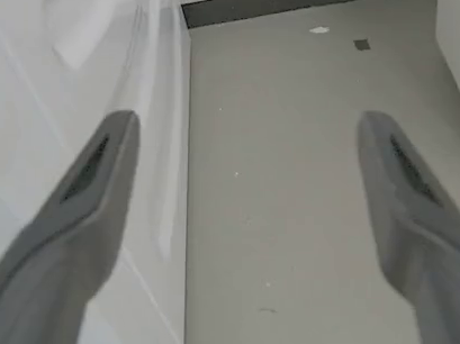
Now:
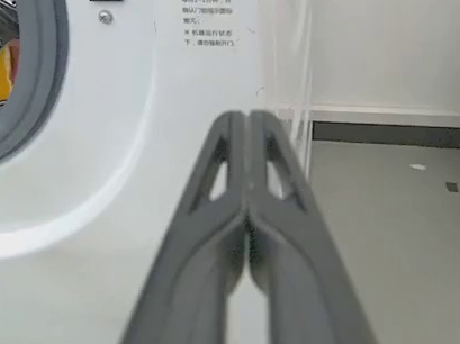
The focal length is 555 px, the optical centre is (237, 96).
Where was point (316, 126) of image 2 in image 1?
[188, 10]
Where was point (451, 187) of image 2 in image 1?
[361, 45]
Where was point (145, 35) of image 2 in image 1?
out of view
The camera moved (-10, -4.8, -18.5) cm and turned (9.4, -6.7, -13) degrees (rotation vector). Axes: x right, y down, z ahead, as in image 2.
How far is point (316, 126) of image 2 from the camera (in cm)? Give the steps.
In image 1: (188, 10)
Lens distortion: small
With the camera's turn undone = (188, 10) rotated by (-9.4, 6.7, 13) degrees = (263, 100)
Shift in x = 263 - 316 = -53 px
Pixels from centre = 263 - 237 = 26 px
Depth = (focal length × move right - pixels from centre × move ahead) / shift = (555 × (-10) - 26 × (-18.5)) / (-53) = (-5550 - (-481)) / (-53) = -5069 / (-53) = 95.6 cm
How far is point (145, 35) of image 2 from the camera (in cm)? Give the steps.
In image 1: out of view, so can't triangulate
Depth ≈ 35.3 cm
